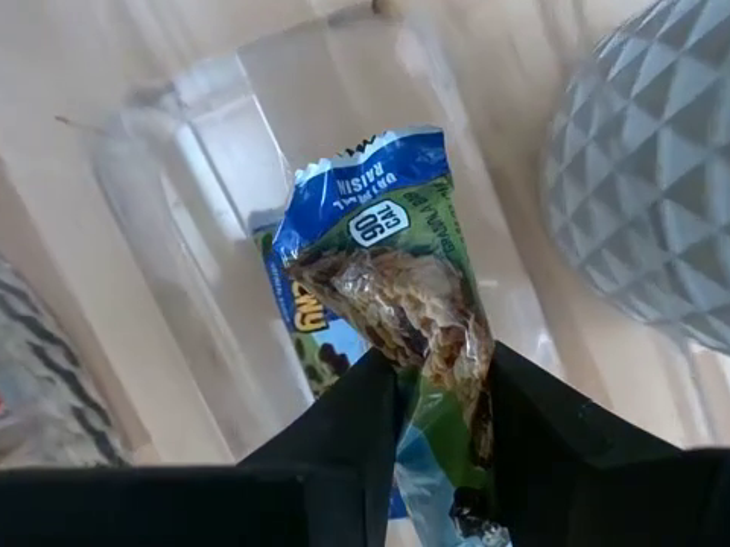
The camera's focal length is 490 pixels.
The distance between the lens and the spot at pixel column 680, row 151 is 0.116m.
The depth of the spot at pixel column 90, row 143 is 0.200m.
Checking the spot at pixel column 110, row 315 against the spot at pixel column 712, row 221, the farther from the camera turns out to be the spot at pixel column 110, row 315.
In camera coordinates, the spot at pixel column 204, row 222 has a depth of 0.207m.
A string stretched from the spot at pixel column 119, row 101 to the spot at pixel column 204, row 222 would measure 0.057m.
